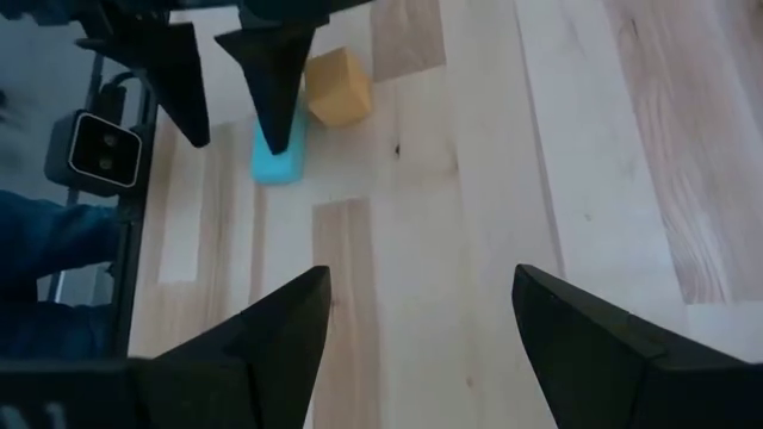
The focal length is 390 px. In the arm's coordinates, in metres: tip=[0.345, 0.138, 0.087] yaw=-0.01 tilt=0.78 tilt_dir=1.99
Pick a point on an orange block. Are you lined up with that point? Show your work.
Orange block: pixel (334, 87)
Where the gripper would land if lowered straight down: (478, 310)
Offset right in the picture ≈ -0.064 m
Offset up in the picture ≈ 0.120 m
Picture right, in the arm's axes = (cos(yaw), sin(yaw)) = (cos(-0.01), sin(-0.01)) = (1.000, -0.010)
Picture up, in the arm's axes = (-sin(yaw), cos(yaw)) = (0.010, 1.000)
Move = offset right * picture right + offset up * picture up = -0.064 * (1.000, -0.010) + 0.120 * (0.010, 1.000) = (-0.063, 0.121) m
Goal = tip + move = (0.345, 0.138) + (-0.063, 0.121) = (0.282, 0.259) m
Length of the move = sqrt((-0.063)^2 + 0.121^2) = 0.136 m
Lined up (within 0.02 m)? 0.136 >= 0.02, so no
